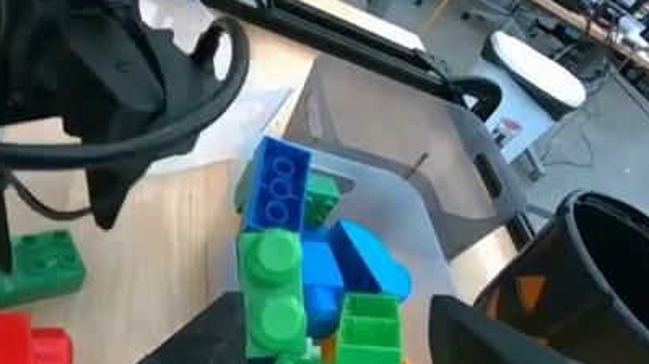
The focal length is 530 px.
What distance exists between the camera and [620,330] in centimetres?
29.5

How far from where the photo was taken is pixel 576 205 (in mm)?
383

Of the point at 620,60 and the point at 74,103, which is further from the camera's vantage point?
the point at 620,60

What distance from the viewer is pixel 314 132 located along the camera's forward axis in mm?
398

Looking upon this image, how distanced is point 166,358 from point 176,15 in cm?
53.6

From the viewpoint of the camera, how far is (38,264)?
0.267 m

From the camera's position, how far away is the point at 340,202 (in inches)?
14.96

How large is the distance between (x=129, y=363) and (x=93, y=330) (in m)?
0.027

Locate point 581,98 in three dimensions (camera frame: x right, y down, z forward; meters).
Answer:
(0.996, -0.321, 2.138)

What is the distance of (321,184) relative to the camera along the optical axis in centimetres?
35.4

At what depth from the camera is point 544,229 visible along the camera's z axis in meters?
0.369

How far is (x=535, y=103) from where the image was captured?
82.31 inches

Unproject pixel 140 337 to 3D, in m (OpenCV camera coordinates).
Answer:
(-0.105, 0.088, 0.287)

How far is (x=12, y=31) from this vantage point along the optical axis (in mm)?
197

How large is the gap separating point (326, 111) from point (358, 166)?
0.057m

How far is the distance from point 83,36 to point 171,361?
16.3 centimetres

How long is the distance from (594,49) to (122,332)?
113.39 inches

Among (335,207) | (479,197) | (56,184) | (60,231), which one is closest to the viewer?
(60,231)

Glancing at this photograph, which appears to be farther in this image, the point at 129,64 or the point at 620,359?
the point at 620,359

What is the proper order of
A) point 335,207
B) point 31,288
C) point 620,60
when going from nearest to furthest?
point 31,288 → point 335,207 → point 620,60

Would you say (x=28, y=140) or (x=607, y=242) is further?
(x=607, y=242)

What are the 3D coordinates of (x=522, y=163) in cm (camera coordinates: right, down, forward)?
(110.9, -9.8, 304.6)

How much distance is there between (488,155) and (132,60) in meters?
0.397
